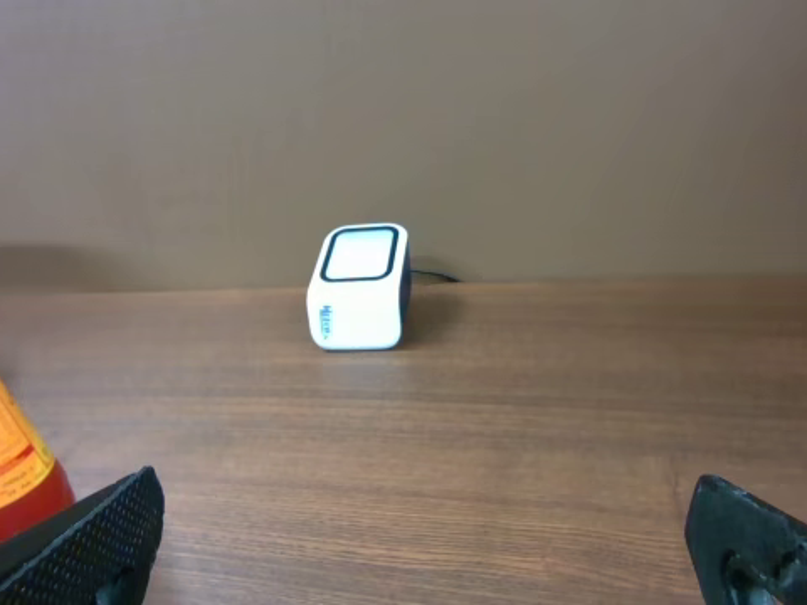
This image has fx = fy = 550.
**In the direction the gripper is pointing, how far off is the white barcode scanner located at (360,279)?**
405 mm

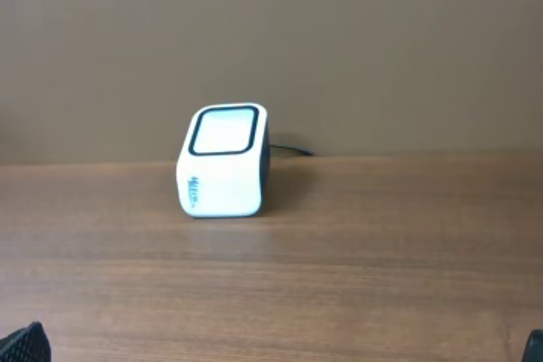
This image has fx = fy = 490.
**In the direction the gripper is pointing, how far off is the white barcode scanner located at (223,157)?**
399 mm

